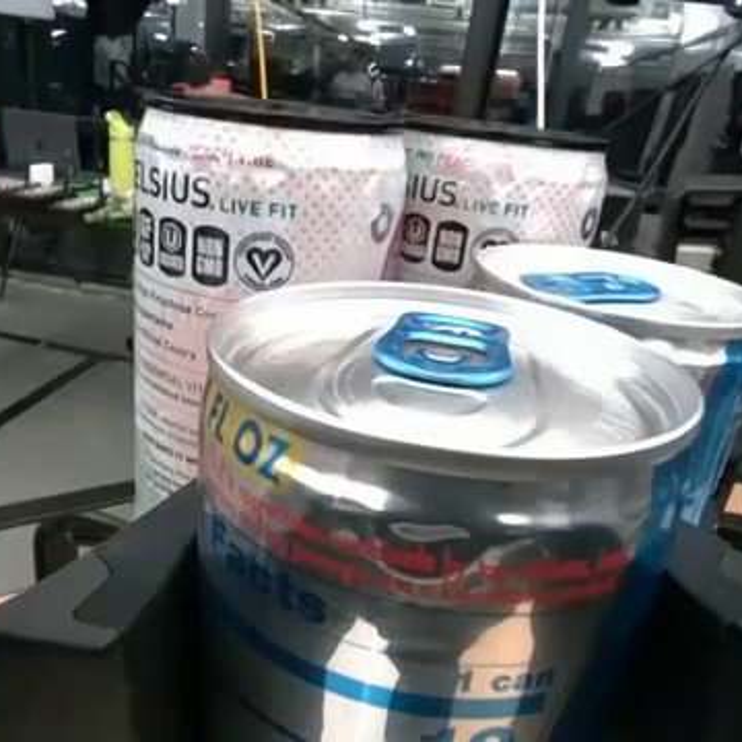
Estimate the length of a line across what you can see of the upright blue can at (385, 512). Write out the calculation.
Actual size ≈ 4.4 cm
Endpoints: (203, 512), (650, 512)
Size in pixels = 650 - 203 = 447 px
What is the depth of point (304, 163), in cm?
11.6
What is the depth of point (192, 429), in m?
0.138
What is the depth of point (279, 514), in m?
0.062
